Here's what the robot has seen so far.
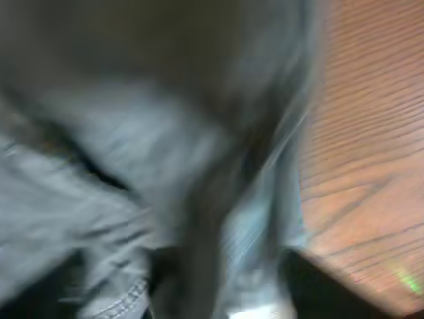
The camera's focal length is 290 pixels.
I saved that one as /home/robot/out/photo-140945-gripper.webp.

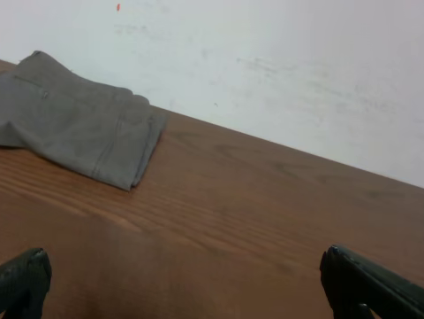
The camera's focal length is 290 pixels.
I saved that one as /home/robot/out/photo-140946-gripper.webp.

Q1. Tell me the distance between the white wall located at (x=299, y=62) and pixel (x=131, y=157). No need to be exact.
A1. 14 inches.

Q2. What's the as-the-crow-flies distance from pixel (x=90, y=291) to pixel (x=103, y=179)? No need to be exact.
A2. 6 inches.

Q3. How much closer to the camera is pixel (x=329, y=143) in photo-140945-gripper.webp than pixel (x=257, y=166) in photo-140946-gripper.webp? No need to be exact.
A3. 12 inches.

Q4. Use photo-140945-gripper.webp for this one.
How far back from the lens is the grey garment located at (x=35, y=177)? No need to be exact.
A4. 6 inches.

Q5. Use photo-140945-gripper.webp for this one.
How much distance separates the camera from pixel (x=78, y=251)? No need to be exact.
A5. 8 inches.

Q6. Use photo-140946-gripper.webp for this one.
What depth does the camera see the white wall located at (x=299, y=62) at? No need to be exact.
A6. 22 inches.

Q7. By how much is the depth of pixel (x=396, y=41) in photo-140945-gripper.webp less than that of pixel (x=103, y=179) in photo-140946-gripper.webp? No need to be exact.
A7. 6 inches.

